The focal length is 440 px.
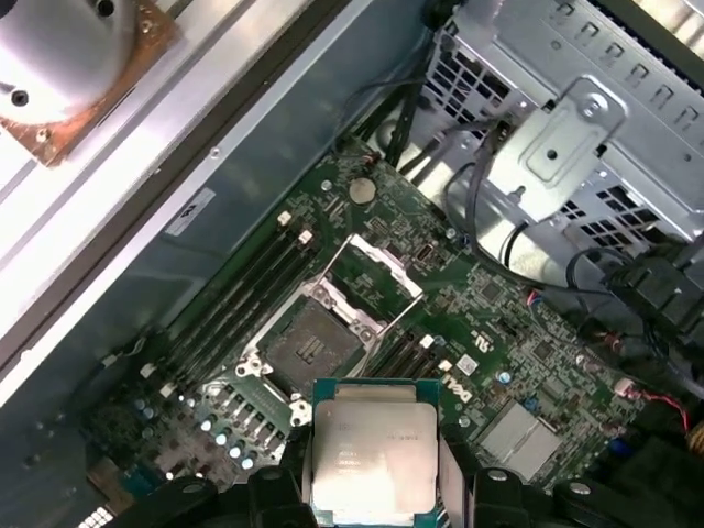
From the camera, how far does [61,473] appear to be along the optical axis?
0.25 m

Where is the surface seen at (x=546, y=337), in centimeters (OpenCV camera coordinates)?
(14.7, 5.1, 32.6)

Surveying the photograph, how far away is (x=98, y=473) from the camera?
0.30m

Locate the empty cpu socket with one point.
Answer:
[315, 343]

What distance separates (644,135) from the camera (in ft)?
0.82

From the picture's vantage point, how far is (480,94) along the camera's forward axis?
28.8cm

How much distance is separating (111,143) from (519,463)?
40.3 centimetres

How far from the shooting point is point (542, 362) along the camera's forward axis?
0.33 m

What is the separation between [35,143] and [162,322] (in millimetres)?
181

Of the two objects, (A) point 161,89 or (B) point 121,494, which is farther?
(A) point 161,89

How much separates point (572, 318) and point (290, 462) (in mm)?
285

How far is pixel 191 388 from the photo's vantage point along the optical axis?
0.32m

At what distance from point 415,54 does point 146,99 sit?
22.0cm

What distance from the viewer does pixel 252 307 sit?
1.071ft

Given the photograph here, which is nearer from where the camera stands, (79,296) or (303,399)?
(79,296)

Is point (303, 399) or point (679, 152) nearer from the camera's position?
point (679, 152)

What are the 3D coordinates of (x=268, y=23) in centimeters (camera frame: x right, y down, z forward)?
(-6.7, -20.2, 35.7)

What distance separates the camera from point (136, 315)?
10.54 inches
